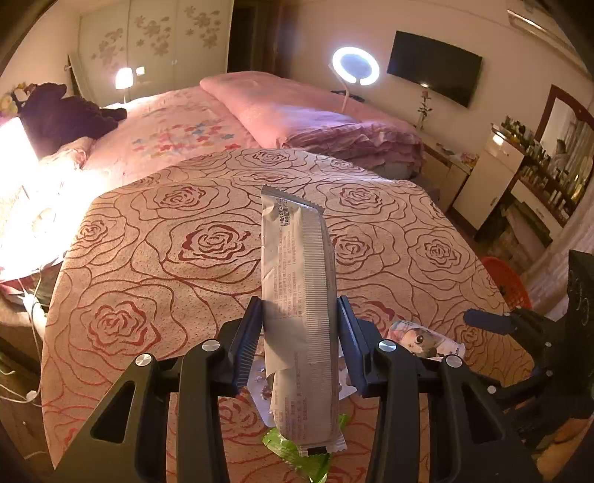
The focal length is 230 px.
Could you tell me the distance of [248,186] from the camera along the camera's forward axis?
318mm

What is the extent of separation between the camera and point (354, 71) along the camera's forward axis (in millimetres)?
736

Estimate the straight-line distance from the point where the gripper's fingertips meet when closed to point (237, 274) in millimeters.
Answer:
103

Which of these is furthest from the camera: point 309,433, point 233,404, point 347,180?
point 347,180

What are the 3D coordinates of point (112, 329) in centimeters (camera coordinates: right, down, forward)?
(-16.7, 7.5, 14.8)

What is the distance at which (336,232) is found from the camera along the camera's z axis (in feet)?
0.926

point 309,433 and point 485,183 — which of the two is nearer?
point 309,433

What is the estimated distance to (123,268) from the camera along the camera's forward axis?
0.192m

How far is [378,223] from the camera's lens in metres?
0.308

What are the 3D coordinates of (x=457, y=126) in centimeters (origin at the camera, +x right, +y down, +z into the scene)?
(138.3, -104.3, 140.9)

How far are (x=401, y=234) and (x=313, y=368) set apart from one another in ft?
0.859

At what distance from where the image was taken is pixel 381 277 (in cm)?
24.3

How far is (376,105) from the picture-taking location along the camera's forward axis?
2.037 metres

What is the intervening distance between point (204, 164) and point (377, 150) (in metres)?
0.673

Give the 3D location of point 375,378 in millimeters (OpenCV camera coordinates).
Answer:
(26, 44, 64)

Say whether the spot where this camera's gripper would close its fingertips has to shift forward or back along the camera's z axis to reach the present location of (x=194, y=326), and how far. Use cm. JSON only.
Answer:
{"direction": "forward", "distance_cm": 4.3}

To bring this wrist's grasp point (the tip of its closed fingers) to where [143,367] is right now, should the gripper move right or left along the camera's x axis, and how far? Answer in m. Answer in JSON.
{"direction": "left", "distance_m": 0.053}

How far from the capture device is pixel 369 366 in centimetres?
7.0

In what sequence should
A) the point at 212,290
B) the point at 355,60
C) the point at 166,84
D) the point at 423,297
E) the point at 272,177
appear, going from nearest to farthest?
the point at 212,290 → the point at 423,297 → the point at 272,177 → the point at 355,60 → the point at 166,84

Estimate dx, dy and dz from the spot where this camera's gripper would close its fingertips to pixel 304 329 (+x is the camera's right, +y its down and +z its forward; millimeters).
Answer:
(4, 4, -26)

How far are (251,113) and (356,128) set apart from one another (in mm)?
390

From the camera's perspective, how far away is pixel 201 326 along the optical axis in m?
0.174

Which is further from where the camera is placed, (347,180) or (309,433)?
(347,180)

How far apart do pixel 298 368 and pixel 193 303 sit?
0.132m

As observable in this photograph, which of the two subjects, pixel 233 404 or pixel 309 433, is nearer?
pixel 309 433

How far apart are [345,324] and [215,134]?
893mm

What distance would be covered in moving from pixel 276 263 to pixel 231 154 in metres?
0.370
